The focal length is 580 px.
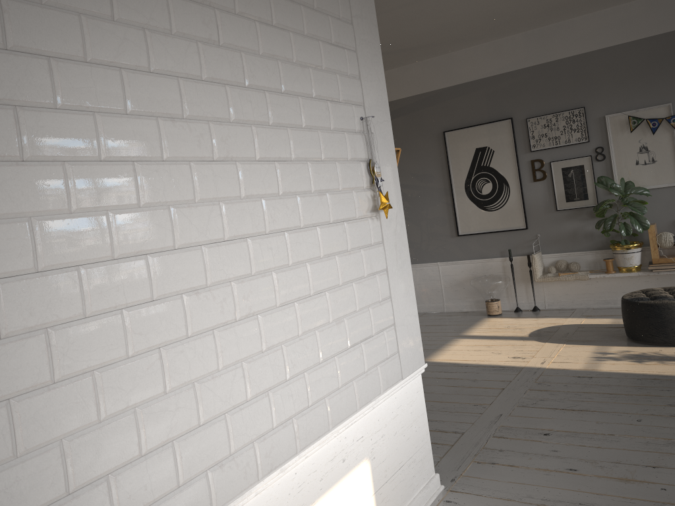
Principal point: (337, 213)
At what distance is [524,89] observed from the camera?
631 centimetres

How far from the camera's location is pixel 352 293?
227 centimetres

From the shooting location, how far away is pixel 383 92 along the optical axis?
2698 millimetres

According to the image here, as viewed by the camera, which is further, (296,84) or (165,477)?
(296,84)

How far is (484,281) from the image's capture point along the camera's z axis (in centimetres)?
625

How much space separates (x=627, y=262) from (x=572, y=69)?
2.04 meters

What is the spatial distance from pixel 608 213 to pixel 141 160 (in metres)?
5.52

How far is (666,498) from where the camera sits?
240cm

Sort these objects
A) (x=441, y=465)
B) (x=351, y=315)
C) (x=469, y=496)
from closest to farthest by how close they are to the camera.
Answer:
(x=351, y=315) → (x=469, y=496) → (x=441, y=465)

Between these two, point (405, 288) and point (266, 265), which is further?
point (405, 288)

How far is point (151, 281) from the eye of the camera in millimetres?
1489

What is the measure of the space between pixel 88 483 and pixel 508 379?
3.45m

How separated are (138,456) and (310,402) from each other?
0.69m

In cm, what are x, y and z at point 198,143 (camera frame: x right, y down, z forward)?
(-40, -20, 167)

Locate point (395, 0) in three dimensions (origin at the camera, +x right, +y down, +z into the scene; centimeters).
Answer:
(47, -173, 475)

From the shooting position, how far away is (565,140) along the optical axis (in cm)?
610

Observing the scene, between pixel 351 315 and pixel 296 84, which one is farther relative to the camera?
pixel 351 315

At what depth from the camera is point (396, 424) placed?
2486mm

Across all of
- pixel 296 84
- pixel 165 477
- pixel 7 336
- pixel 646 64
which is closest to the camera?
pixel 7 336

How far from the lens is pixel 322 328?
6.84 ft

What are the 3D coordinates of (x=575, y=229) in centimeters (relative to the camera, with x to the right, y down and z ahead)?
(251, 17, 614)

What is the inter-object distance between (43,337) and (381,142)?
1716 mm

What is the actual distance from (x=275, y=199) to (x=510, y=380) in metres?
2.90
